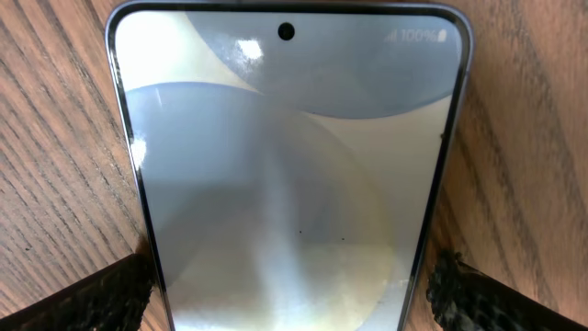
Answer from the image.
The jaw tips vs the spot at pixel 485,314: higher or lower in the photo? In the photo, the jaw tips appear higher than the spot at pixel 485,314.
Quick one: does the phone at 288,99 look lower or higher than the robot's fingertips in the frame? The phone at 288,99 is higher in the frame.
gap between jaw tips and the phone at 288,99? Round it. I estimate 2 inches.
